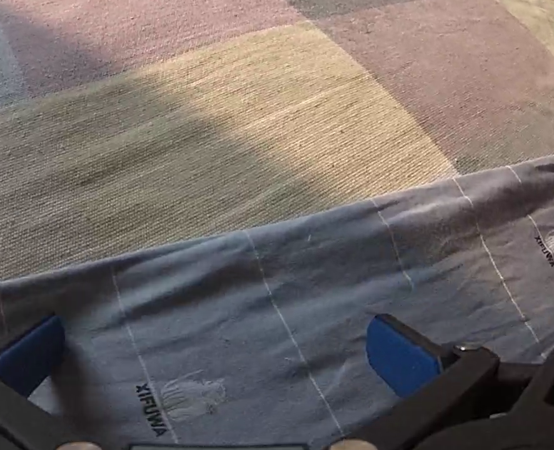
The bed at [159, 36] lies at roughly 234 mm from the camera.
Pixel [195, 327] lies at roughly 156 mm from the camera.
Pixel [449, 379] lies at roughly 88 mm from the camera.
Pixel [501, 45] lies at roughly 326 mm from the camera.
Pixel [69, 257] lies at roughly 156 mm from the camera.
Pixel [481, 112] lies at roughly 262 mm from the camera.
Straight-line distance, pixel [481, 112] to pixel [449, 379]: 220 mm.
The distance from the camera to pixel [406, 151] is 227 mm.
